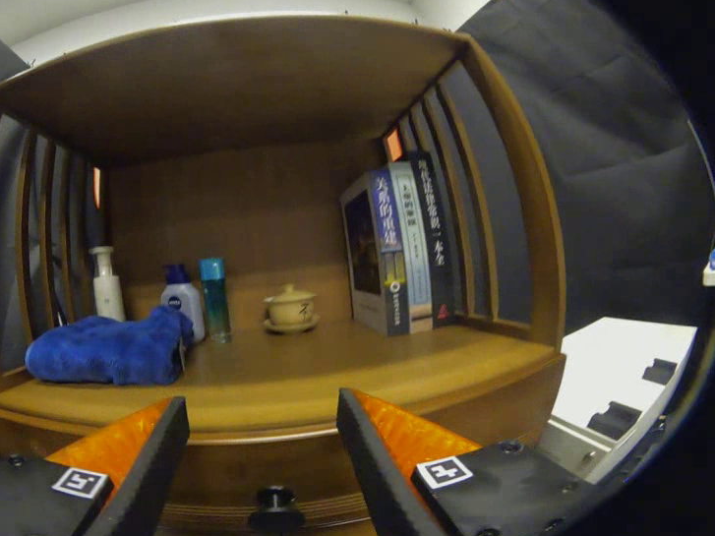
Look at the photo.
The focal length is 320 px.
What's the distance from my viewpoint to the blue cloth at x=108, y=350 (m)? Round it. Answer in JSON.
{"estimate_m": 0.22}

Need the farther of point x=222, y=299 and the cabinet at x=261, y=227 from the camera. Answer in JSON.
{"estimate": "cabinet at x=261, y=227"}

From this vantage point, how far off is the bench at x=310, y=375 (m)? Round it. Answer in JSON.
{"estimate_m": 0.29}

